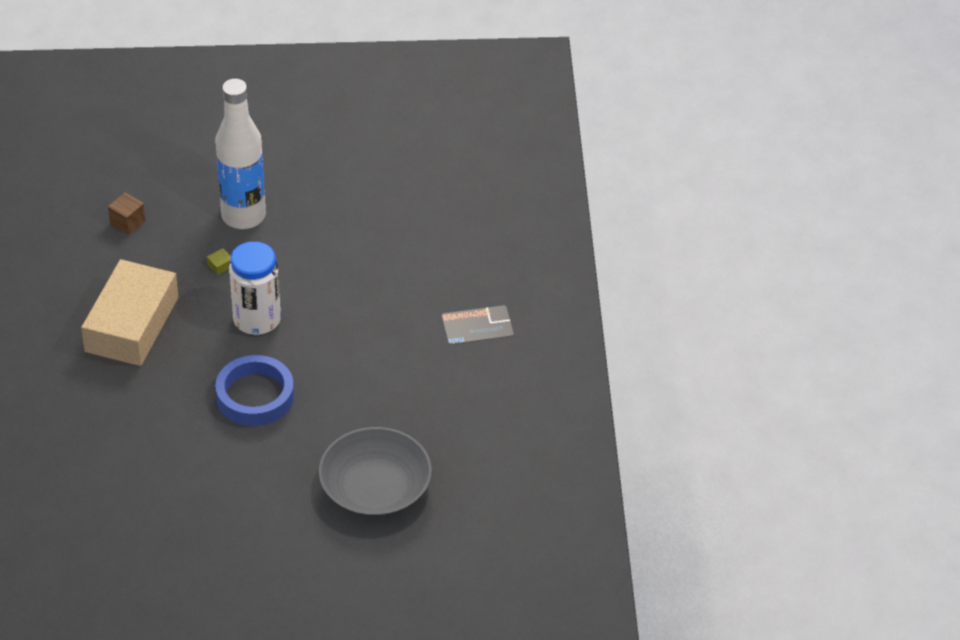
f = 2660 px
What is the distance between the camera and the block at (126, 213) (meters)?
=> The block at (126, 213) lies at roughly 3.55 meters from the camera.
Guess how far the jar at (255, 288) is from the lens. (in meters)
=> From the lens, the jar at (255, 288) is about 3.39 meters away.
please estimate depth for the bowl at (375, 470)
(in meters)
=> From where the picture was taken, the bowl at (375, 470) is about 3.30 meters away.
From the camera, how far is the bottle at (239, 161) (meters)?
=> The estimated depth of the bottle at (239, 161) from the camera is 3.49 meters.
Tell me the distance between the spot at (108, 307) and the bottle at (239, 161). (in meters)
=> Between the spot at (108, 307) and the bottle at (239, 161), the distance is 0.26 meters.
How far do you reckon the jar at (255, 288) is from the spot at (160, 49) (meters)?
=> The distance separating the jar at (255, 288) and the spot at (160, 49) is roughly 0.59 meters.
